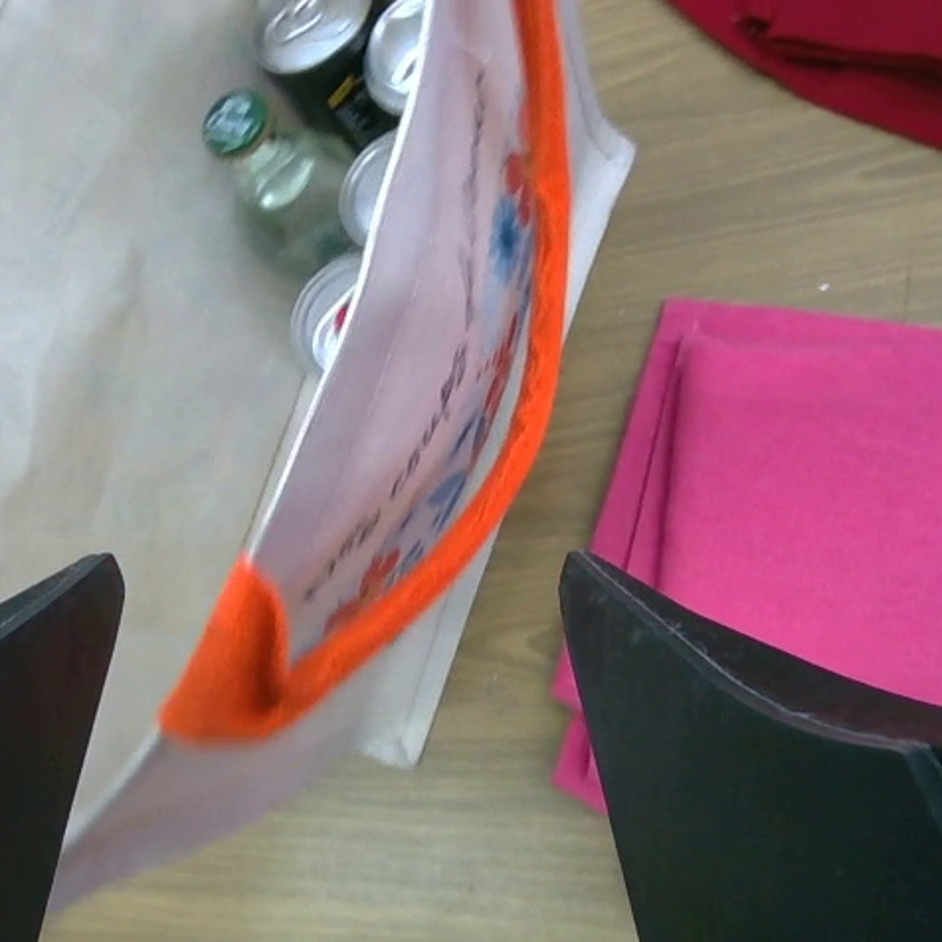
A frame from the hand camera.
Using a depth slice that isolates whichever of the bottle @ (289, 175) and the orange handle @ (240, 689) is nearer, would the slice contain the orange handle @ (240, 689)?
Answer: Yes.
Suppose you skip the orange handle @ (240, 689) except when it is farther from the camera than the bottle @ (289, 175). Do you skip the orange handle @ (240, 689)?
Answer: Yes.
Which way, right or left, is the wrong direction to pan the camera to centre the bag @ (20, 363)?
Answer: Right.
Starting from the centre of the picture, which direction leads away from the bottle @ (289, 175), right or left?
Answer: Right.
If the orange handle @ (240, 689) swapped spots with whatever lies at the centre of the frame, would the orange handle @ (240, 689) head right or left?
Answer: Right.
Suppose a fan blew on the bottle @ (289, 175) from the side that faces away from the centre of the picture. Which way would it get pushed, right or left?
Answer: Right.
